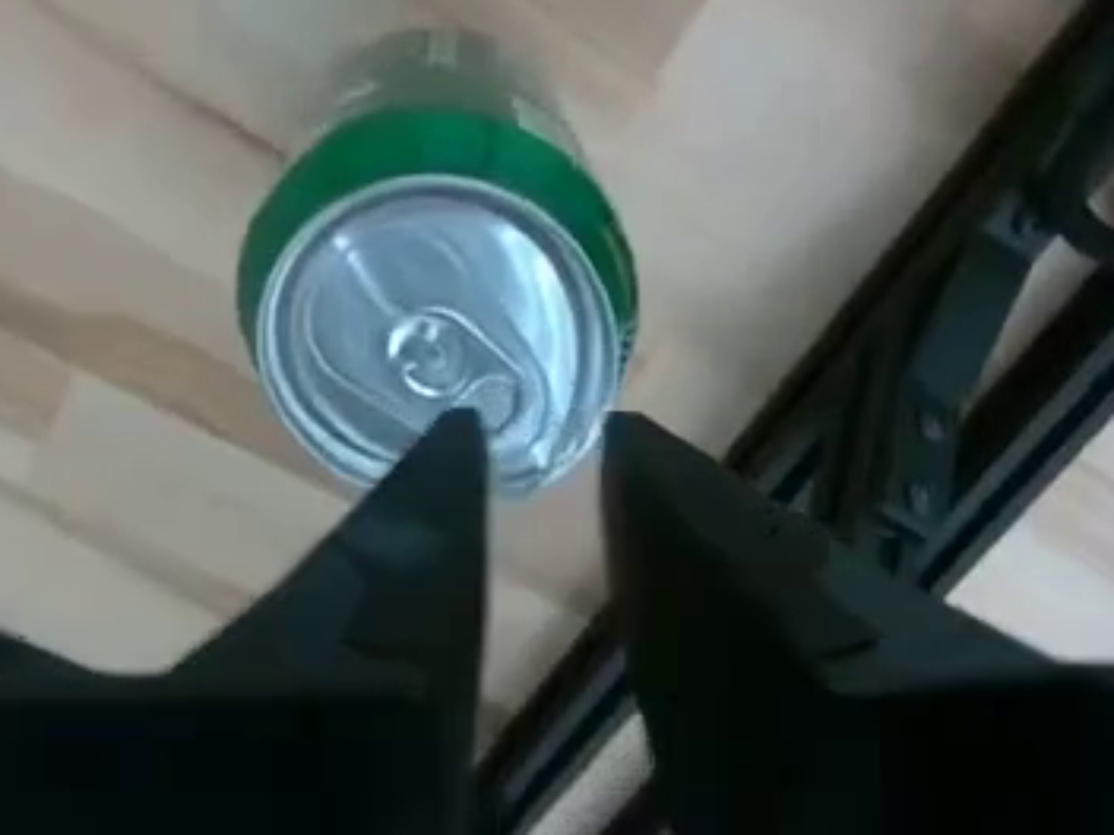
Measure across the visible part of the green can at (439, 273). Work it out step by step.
Real span ~ 5.9 cm
Opposite edges: (282, 175), (617, 384)
Span in pixels = sqrt((617 - 282)**2 + (384 - 175)**2) = 395 px
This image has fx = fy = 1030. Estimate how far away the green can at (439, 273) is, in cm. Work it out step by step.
Depth = focal length * real span / span in pixels = 1030 * 5.9 / 395 = 15.4 cm
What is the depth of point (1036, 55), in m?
0.26
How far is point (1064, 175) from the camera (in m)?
0.25
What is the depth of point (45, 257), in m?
0.28
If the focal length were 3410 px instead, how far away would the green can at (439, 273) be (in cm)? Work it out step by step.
Depth = focal length * real span / span in pixels = 3410 * 5.9 / 395 = 50.9 cm
